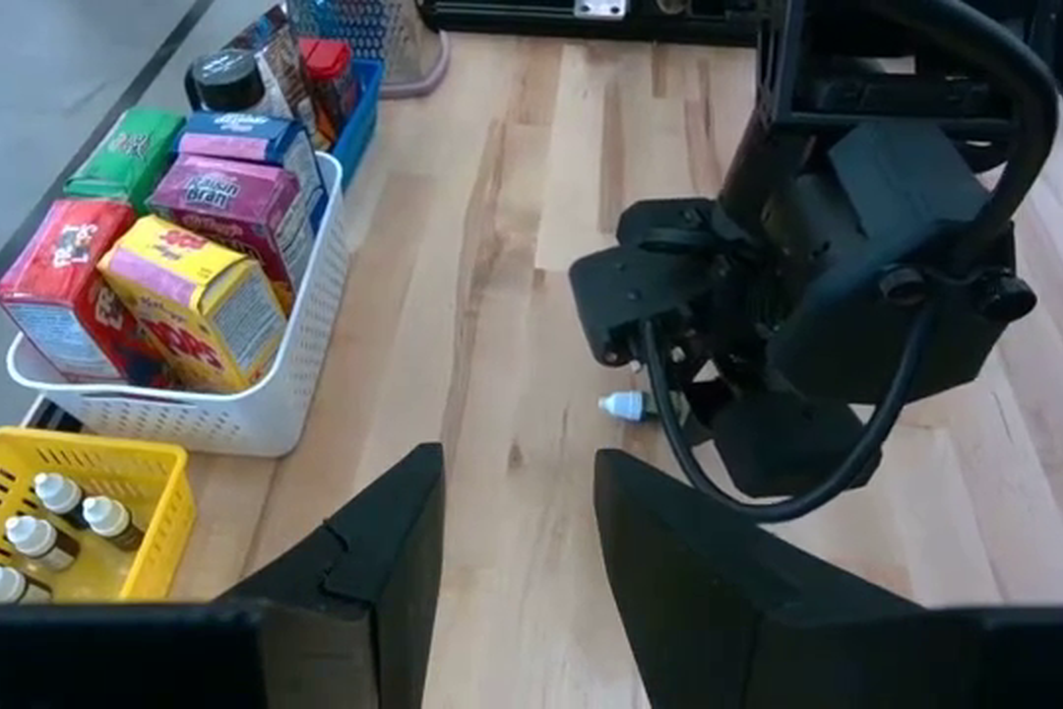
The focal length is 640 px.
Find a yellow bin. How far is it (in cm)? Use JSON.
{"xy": [123, 469], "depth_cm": 34.4}
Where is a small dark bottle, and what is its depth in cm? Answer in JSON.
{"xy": [44, 542], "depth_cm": 32.8}
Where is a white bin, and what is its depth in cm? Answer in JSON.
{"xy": [241, 424], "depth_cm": 34.1}
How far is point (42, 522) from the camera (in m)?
0.329
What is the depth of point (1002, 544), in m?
0.343
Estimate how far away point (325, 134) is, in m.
0.503
